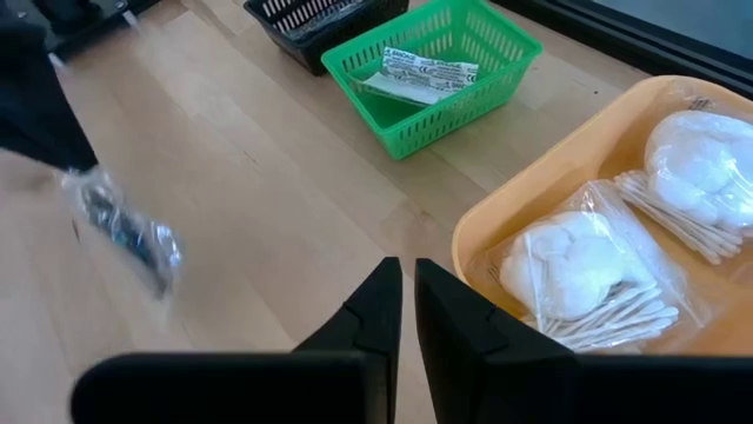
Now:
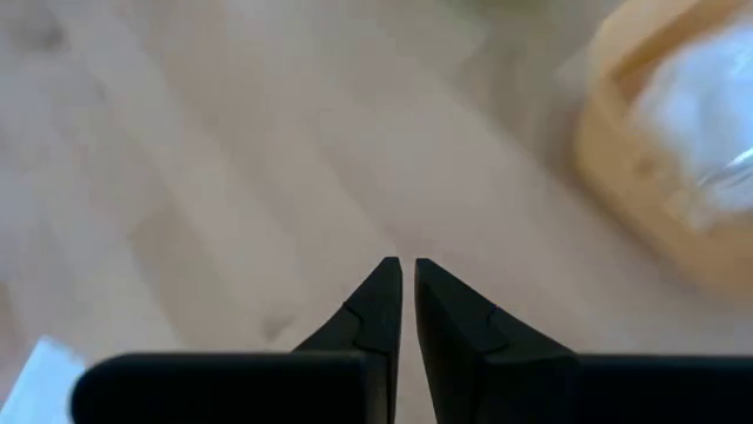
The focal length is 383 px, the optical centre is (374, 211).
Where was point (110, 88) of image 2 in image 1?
[85, 226]
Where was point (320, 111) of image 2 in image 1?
[269, 255]
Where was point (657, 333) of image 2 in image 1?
out of view
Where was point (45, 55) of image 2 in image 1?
[30, 194]
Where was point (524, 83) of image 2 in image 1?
[432, 238]
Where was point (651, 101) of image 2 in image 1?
[512, 266]
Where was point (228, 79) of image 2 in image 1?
[193, 223]
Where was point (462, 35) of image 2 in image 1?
[386, 197]
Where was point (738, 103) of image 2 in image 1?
[565, 272]
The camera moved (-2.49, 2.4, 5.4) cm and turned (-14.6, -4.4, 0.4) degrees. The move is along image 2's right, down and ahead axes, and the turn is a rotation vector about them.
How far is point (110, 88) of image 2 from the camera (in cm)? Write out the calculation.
Same point in image 1: (85, 226)
Lens distortion: small
Corrected for the turn = (85, 226) rotated by (14.6, 4.4, -0.4) degrees = (123, 131)
Disparity in y = 131 - 88 = 43 px
Pixels from centre = 131 - 211 = -80 px
Depth = (focal length * move down - pixels from centre * move ahead) / disparity = (383 * 2.4 - (-80) * 5.4) / 43 = (919.2 - (-432)) / 43 = 1351.2 / 43 = 31.4 cm
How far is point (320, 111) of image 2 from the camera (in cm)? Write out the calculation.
Same point in image 1: (269, 255)
Lens distortion: small
Corrected for the turn = (269, 255) rotated by (14.6, 4.4, -0.4) degrees = (300, 158)
Disparity in y = 158 - 111 = 47 px
Pixels from centre = 158 - 211 = -53 px
Depth = (focal length * move down - pixels from centre * move ahead) / disparity = (383 * 2.4 - (-53) * 5.4) / 47 = (919.2 - (-286.2)) / 47 = 1205.4 / 47 = 25.6 cm
